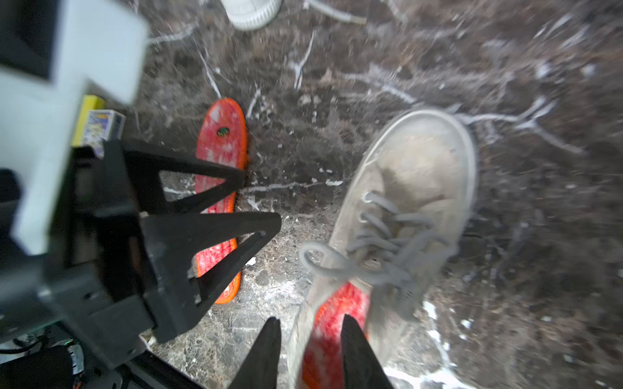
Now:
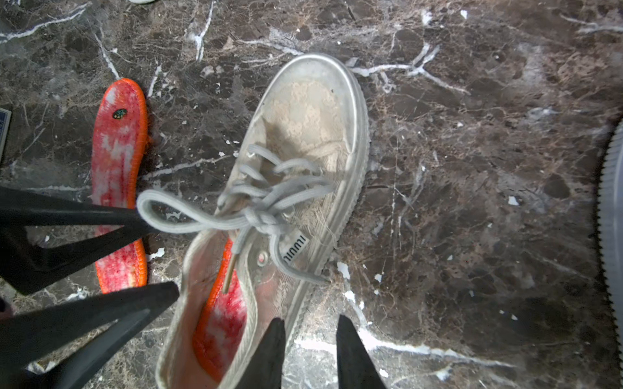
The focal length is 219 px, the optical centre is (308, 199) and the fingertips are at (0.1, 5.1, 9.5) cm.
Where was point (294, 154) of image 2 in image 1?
[403, 201]
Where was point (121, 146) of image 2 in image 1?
[225, 162]
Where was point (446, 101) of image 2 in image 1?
[557, 160]
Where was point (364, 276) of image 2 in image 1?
[451, 319]
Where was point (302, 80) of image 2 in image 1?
[420, 135]
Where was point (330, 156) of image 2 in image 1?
[445, 211]
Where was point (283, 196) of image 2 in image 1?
[413, 254]
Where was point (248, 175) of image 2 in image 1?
[371, 224]
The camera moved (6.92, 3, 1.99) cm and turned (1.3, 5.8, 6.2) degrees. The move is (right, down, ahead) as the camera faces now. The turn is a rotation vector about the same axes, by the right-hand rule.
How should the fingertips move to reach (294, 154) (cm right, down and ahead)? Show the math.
Same point in image 1: (403, 201)
Lens distortion: small
Corrected for the turn = (403, 201) rotated by (-1.3, -5.8, -6.2) degrees = (378, 197)
Shift in x = 378 - 294 = 84 px
Pixels from centre = 378 - 308 = 70 px
Depth = (focal length * move right - pixels from centre * move ahead) / shift = (219 * 6.92 - 70 * 1.99) / 84 = (1515.48 - 139.3) / 84 = 1376.18 / 84 = 16.4 cm
Right of the camera: about -1.0 cm
Down from the camera: about -3.2 cm
From the fingertips = (right, down, depth) - fingertips = (-1.0, -3.2, 16.4) - (0.1, 5.1, 9.5) = (-1.1, -8.3, 6.9) cm
Between the fingers? no
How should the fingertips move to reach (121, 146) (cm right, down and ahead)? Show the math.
Same point in image 1: (225, 162)
Lens distortion: small
Corrected for the turn = (225, 162) rotated by (-1.3, -5.8, -6.2) degrees = (195, 176)
Shift in x = 195 - 121 = 74 px
Pixels from centre = 195 - 308 = -113 px
Depth = (focal length * move right - pixels from centre * move ahead) / shift = (219 * 6.92 - (-113) * 1.99) / 74 = (1515.48 - (-224.87)) / 74 = 1740.35 / 74 = 23.5 cm
Right of the camera: about -20.1 cm
Down from the camera: about -5.4 cm
From the fingertips = (right, down, depth) - fingertips = (-20.1, -5.4, 23.5) - (0.1, 5.1, 9.5) = (-20.2, -10.5, 14.0) cm
Between the fingers? no
